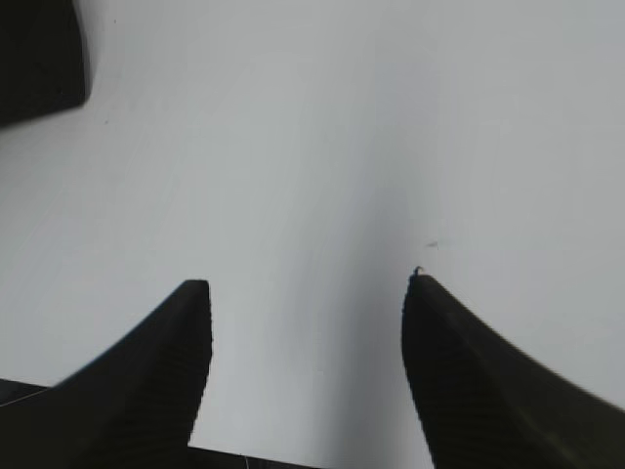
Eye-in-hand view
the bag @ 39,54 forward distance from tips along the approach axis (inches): 10.6
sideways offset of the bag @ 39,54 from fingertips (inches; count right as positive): -7.4
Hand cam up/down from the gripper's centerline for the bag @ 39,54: up
